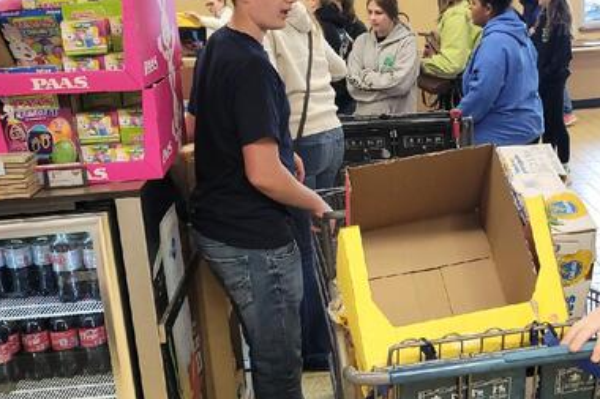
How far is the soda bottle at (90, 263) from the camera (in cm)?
250.0
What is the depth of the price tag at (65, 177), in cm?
226.6
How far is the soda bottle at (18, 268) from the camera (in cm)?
247.7
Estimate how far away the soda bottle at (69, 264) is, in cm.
245.9
